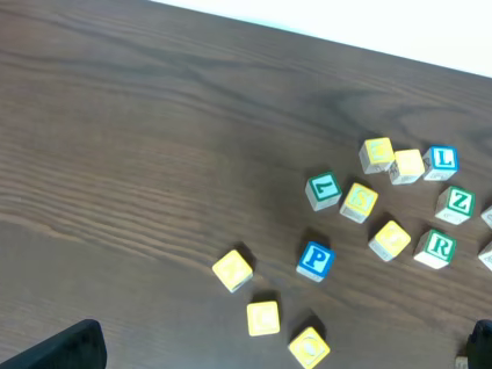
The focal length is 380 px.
Comparing how far the pale block seen at <377, 152> and the yellow block seen at <263, 324> are from the camera, the nearer is the yellow block.
The pale block seen at <377, 152> is roughly 4 cm across.
The real-world width of the yellow block seen at <263, 324> is close to 3 cm.
